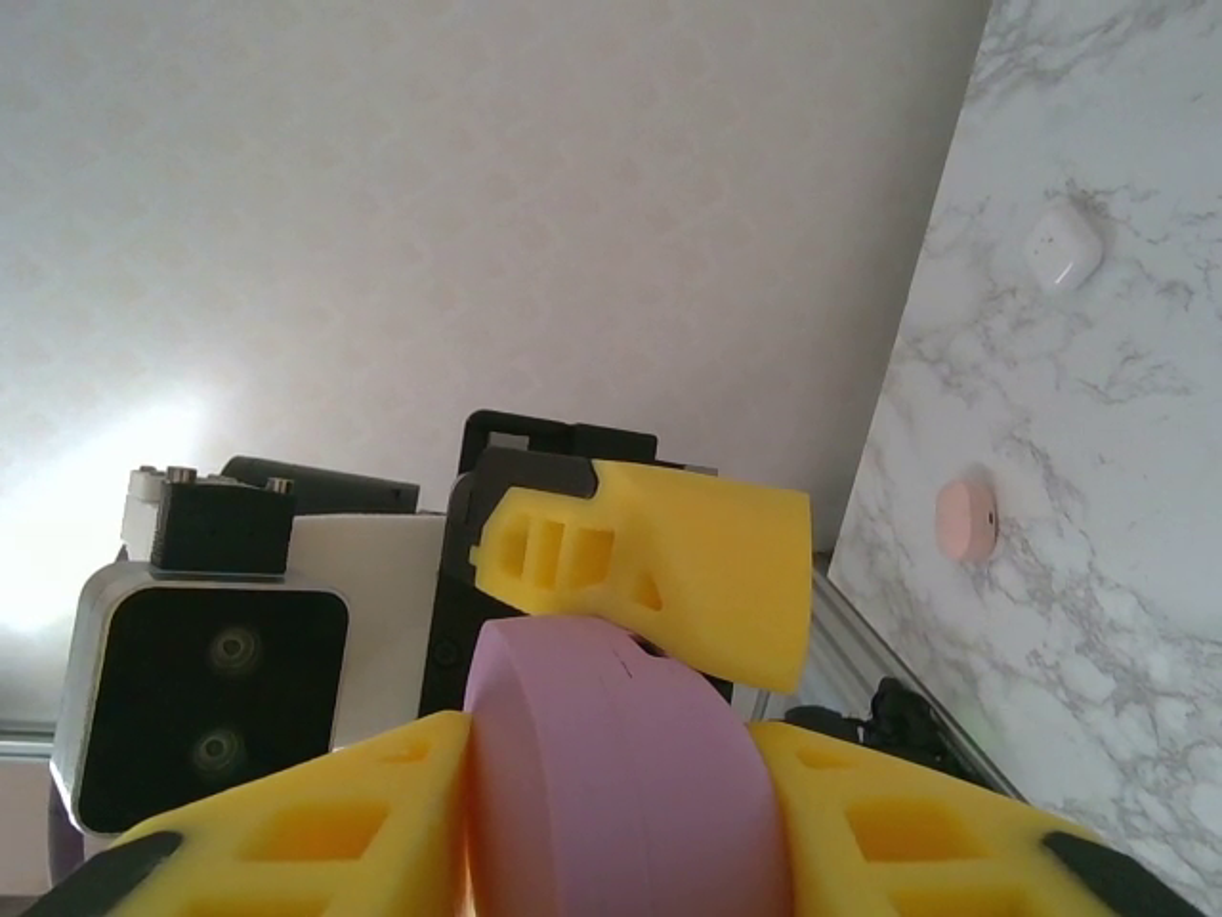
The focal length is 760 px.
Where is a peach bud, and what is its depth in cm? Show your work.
Pixel: (969, 518)
Edges: (967, 476), (967, 562)
Apparent span = 562 - 476 = 86 px
True span ~ 6.1 cm
Depth = focal length * true span / apparent span = 760 * 6.1 / 86 = 53.9 cm
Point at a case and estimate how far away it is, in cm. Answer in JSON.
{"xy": [611, 767], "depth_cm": 7.0}
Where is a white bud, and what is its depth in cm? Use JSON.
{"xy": [1064, 247], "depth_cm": 48.0}
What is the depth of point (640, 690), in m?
0.079
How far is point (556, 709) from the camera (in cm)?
7.4
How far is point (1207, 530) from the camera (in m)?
0.382
